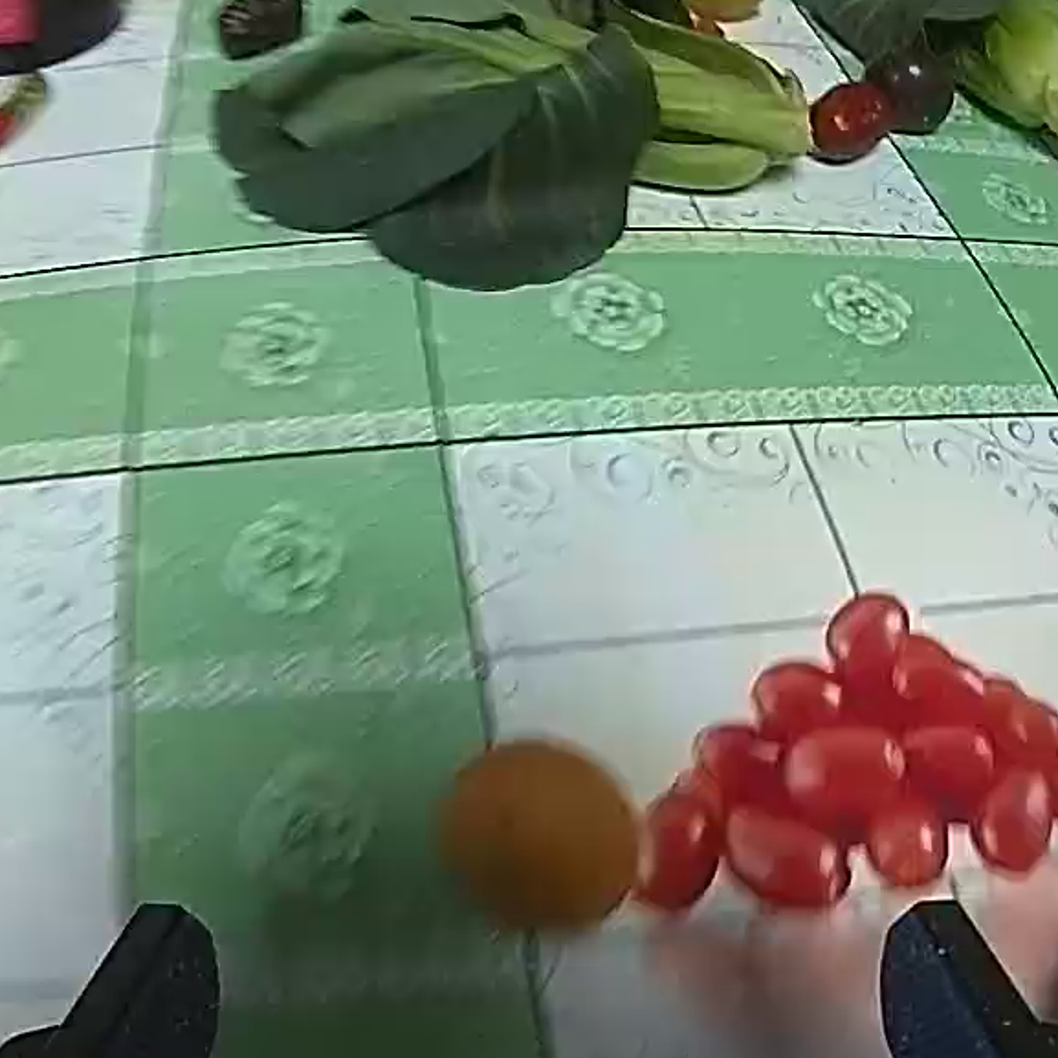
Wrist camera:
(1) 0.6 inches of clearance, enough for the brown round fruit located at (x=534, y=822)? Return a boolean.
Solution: false
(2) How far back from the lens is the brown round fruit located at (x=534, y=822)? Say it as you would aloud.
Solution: seven inches
